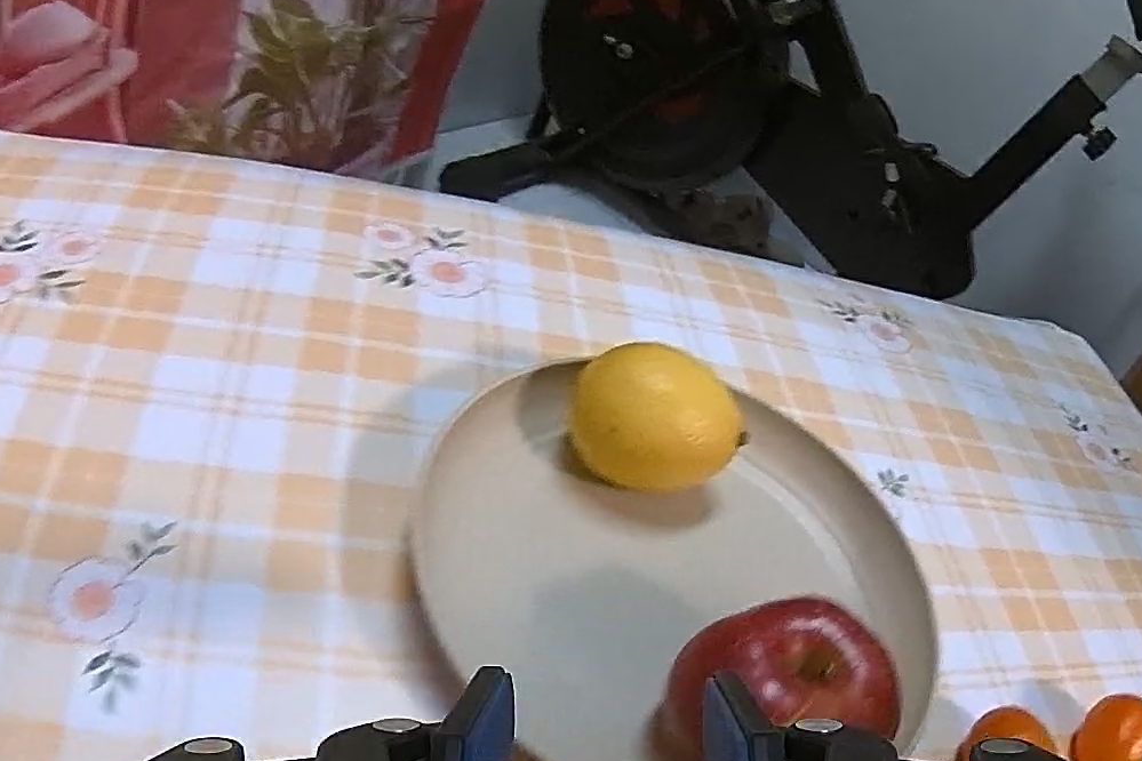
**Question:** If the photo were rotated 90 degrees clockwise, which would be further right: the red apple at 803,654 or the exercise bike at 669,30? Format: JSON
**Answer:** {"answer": "the exercise bike"}

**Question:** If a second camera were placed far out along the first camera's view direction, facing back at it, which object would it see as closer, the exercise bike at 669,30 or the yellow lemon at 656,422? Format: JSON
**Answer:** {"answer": "the exercise bike"}

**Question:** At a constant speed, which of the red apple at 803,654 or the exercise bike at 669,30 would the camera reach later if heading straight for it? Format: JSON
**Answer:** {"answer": "the exercise bike"}

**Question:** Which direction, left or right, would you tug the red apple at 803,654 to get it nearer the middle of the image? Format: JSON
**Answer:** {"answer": "left"}

